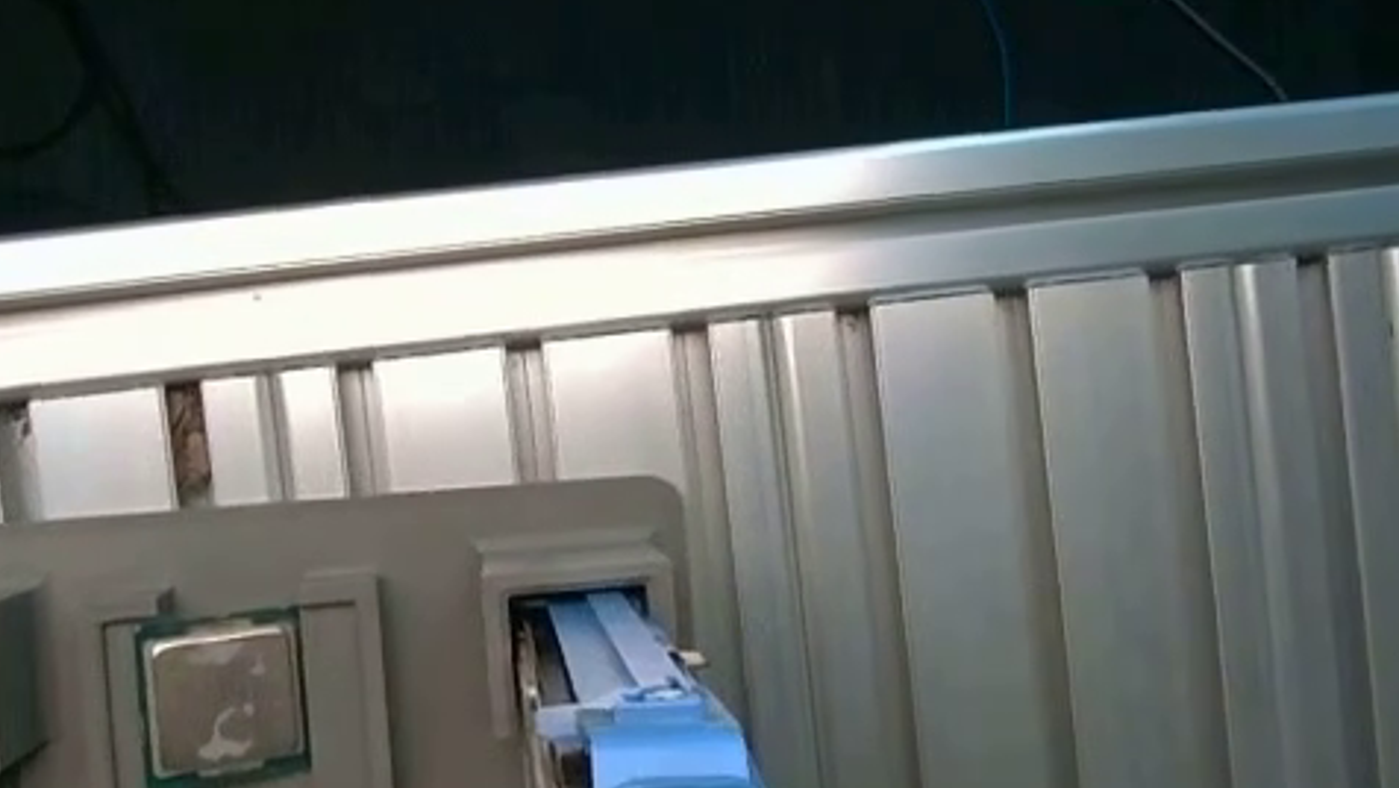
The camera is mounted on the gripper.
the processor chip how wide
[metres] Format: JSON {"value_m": 0.033}
